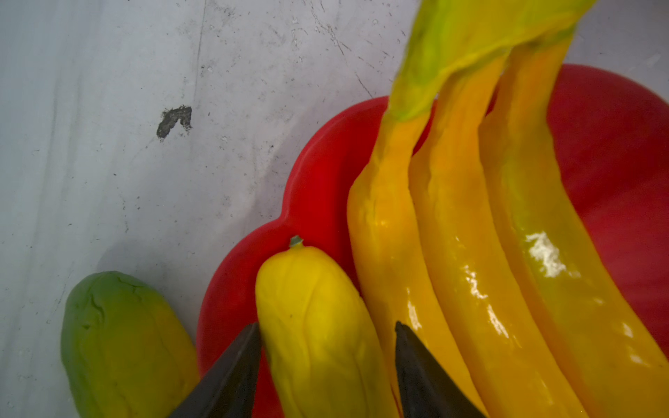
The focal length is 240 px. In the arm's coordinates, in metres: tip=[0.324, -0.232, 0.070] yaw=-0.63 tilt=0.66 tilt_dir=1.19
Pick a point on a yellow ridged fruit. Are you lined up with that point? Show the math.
Yellow ridged fruit: pixel (318, 326)
Where the gripper would land if lowered straight down: (327, 342)
Gap right in the image ~ -0.001 m
Gap up in the image ~ 0.009 m
Image right, in the arm's axes = (cos(yaw), sin(yaw)) = (cos(-0.63), sin(-0.63)) = (0.808, -0.589)
Image up, in the arm's axes = (-sin(yaw), cos(yaw)) = (0.589, 0.808)
Move = gap right * image right + gap up * image up = -0.001 * (0.808, -0.589) + 0.009 * (0.589, 0.808) = (0.004, 0.008) m
Target = tip + move = (0.324, -0.232) + (0.004, 0.008) = (0.328, -0.224) m
Length of the move = sqrt(0.004**2 + 0.008**2) = 0.009 m
Lined up (within 0.02 m)? 0.009 < 0.02, so yes
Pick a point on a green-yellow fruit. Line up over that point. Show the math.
Green-yellow fruit: pixel (119, 344)
Where the gripper would land if lowered straight down: (327, 342)
Gap right in the image ~ -0.108 m
Gap up in the image ~ -0.010 m
Image right, in the arm's axes = (cos(yaw), sin(yaw)) = (cos(-0.63), sin(-0.63)) = (0.808, -0.589)
Image up, in the arm's axes = (-sin(yaw), cos(yaw)) = (0.589, 0.808)
Move = gap right * image right + gap up * image up = -0.108 * (0.808, -0.589) + (-0.010) * (0.589, 0.808) = (-0.093, 0.056) m
Target = tip + move = (0.324, -0.232) + (-0.093, 0.056) = (0.231, -0.176) m
Length of the move = sqrt((-0.093)**2 + 0.056**2) = 0.109 m
Lined up to begin with (within 0.02 m)? 0.109 >= 0.02, so no
